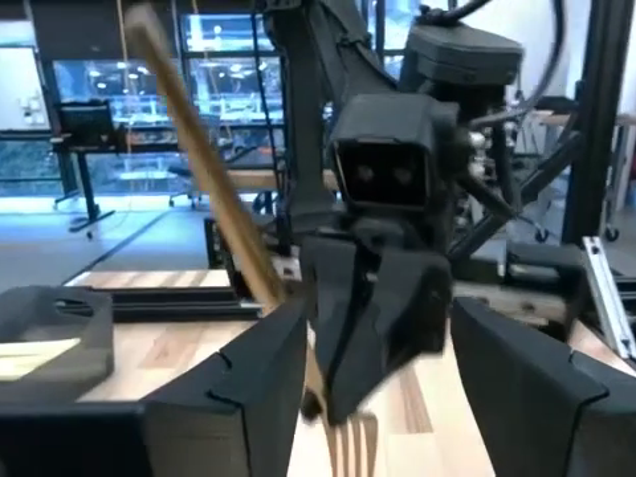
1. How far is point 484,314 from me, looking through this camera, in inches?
Approximately 3.6 in
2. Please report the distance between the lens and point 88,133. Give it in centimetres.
Approximately 402.4 cm
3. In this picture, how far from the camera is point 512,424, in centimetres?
Approximately 7.5 cm
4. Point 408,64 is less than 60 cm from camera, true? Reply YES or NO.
YES
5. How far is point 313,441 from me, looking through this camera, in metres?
Approximately 0.360 m
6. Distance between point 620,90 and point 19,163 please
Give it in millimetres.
Approximately 5195 mm
